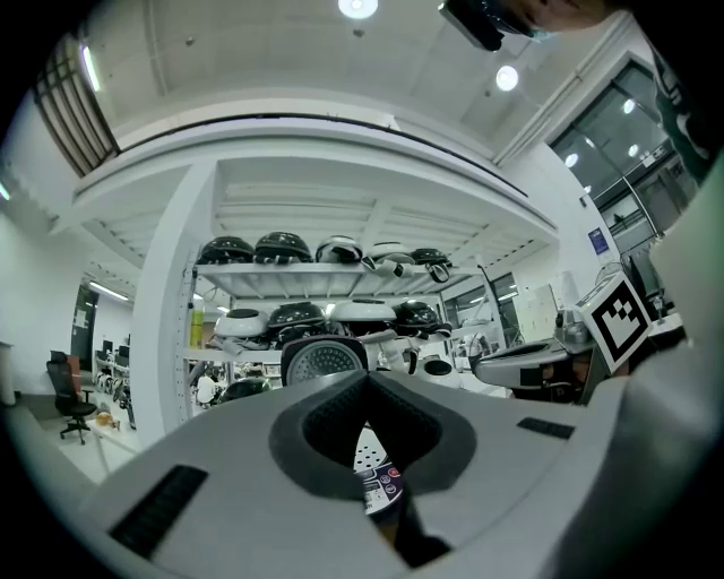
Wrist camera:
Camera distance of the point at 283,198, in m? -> 1.570 meters
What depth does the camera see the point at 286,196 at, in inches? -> 61.2 inches
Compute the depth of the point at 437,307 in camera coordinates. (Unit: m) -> 1.719 meters
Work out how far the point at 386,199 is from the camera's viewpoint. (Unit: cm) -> 167.3 centimeters
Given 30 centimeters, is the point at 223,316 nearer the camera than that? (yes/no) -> no
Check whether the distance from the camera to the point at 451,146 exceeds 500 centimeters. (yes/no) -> no
